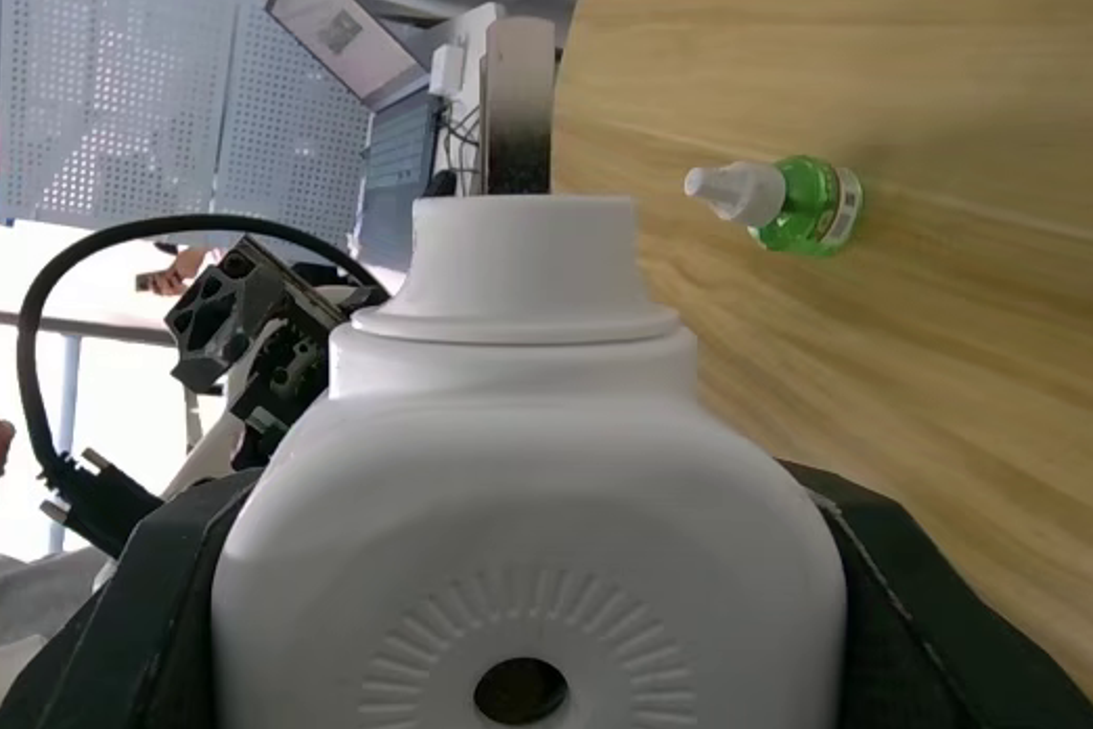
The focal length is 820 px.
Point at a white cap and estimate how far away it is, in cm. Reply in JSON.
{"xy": [748, 191], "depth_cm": 35.9}
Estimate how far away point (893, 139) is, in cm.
35.4
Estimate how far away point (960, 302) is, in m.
0.317
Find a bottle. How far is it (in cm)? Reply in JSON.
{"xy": [798, 204], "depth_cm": 36.4}
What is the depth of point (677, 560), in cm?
6.8
